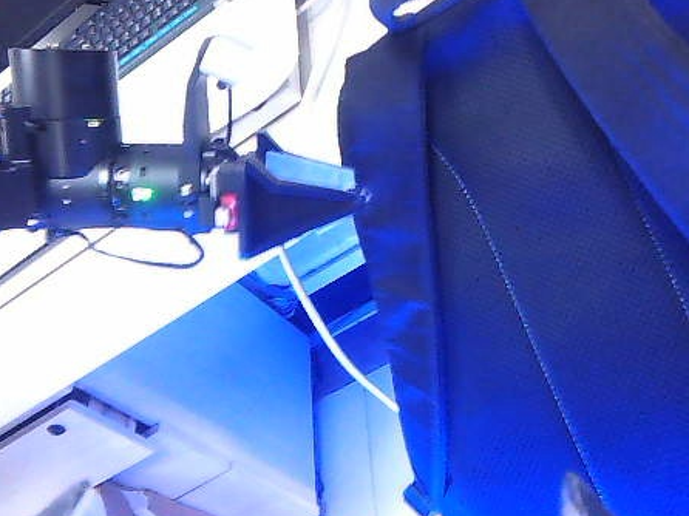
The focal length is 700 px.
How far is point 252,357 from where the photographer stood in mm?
1353

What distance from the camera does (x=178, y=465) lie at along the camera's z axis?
3.710ft

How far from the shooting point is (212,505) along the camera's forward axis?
122.4 cm

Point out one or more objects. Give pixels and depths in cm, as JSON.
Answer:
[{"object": "white bench", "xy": [84, 306], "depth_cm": 75.1}]

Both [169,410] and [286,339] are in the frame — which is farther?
[286,339]

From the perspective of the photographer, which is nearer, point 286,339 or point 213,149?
point 213,149

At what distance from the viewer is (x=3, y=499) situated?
1.081m

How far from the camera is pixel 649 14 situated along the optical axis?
14.18 inches

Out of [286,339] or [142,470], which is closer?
[142,470]

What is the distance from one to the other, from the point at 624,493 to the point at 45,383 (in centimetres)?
57.6

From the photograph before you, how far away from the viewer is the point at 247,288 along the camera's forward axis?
4.890 feet

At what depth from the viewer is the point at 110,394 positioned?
1026mm

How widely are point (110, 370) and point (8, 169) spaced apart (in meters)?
0.639

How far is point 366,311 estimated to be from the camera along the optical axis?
5.190 ft

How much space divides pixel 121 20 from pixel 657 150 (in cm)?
80.6

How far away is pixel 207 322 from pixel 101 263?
0.503 metres

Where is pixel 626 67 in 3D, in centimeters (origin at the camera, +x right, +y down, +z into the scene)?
(15.2, -10.3, 36.5)

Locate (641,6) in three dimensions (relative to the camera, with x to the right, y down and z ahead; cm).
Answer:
(16.0, -13.5, 36.2)
